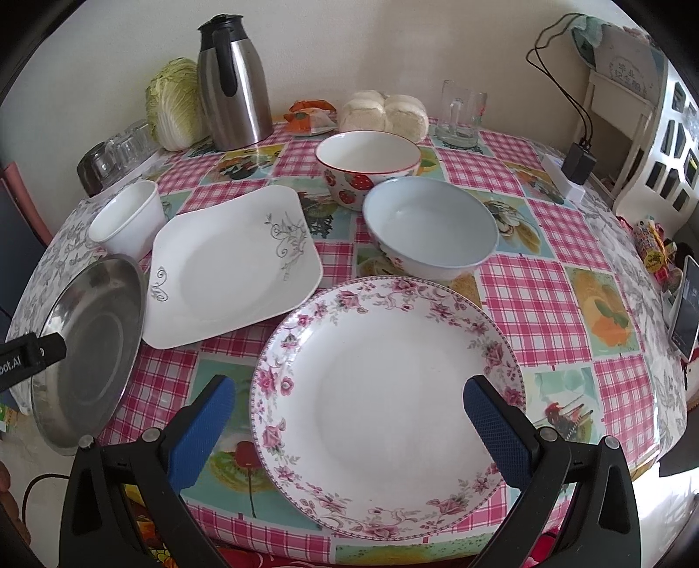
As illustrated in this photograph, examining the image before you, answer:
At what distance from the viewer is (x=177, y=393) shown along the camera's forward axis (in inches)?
7.04

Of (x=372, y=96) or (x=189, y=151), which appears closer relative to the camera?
(x=372, y=96)

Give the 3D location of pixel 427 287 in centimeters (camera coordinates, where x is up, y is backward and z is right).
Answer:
(1.0, -19.6, 6.0)

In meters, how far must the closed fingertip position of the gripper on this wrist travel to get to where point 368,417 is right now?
0.06

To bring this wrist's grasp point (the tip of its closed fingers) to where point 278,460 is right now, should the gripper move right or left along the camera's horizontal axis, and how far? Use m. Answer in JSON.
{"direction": "left", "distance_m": 0.043}

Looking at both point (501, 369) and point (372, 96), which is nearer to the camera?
point (501, 369)

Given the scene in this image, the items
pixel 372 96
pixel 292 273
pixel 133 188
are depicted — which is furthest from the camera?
pixel 372 96

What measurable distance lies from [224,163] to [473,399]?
0.47 m

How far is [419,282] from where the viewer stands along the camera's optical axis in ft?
0.64

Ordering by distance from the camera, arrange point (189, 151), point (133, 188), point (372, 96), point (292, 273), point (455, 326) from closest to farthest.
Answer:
point (455, 326) < point (292, 273) < point (133, 188) < point (372, 96) < point (189, 151)

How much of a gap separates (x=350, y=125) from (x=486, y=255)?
0.32m

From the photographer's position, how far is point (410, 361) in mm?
189

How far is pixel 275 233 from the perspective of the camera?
259 millimetres

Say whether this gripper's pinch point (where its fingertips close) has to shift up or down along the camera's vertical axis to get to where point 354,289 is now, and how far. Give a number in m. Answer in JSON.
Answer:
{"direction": "up", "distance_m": 0.045}

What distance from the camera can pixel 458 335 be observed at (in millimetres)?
192

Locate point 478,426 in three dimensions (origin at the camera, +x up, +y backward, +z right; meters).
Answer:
(-0.048, -0.086, 0.050)

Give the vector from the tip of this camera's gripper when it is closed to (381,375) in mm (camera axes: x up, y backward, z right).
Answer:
(-16, -55, 23)

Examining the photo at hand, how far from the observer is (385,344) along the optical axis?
19.6cm

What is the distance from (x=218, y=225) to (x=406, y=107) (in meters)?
0.33

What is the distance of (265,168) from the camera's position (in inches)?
13.78

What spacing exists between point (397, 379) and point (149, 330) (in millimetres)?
203

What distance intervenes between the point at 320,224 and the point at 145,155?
529 mm

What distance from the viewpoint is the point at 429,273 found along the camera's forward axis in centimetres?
18.3

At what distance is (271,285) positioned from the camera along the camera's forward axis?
0.22 metres

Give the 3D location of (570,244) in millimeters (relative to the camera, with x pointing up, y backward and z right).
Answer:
(75, -262, 298)

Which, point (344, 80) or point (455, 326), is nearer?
point (455, 326)

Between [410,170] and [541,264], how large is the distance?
0.593 feet
